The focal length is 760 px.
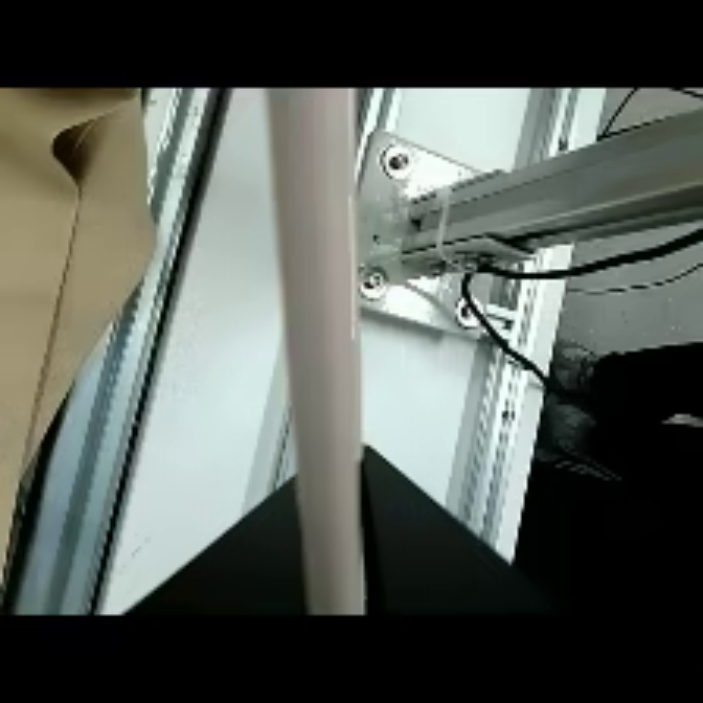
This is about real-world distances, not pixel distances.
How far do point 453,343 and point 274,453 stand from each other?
13.0cm

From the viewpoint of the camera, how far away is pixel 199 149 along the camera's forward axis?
1.266 feet

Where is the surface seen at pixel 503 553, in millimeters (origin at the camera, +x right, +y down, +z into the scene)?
(111, 120, 479)

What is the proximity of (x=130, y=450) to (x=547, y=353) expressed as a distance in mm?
265

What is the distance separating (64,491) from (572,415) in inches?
48.99

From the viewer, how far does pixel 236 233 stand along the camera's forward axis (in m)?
0.388

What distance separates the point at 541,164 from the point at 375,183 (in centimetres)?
11.1

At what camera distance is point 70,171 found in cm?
33.8

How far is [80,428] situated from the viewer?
372 mm

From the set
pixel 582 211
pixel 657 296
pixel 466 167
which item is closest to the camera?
pixel 582 211

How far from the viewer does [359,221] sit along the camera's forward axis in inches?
15.71

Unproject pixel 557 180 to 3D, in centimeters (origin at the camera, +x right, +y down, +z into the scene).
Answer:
(9.2, -7.5, 30.5)

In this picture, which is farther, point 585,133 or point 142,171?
point 585,133

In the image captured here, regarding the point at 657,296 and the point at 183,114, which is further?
the point at 657,296

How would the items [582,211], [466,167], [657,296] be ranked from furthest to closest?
[657,296] → [466,167] → [582,211]

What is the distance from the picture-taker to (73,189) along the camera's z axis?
0.337m

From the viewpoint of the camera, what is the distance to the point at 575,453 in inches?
57.98

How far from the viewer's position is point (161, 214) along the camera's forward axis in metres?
0.378

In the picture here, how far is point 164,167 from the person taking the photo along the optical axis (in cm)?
37.9

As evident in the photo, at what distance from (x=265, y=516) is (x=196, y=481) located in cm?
30.8

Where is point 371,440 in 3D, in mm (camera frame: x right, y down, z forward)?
(25, 44, 430)

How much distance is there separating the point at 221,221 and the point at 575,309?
1.211m

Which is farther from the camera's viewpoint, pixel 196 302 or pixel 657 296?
pixel 657 296
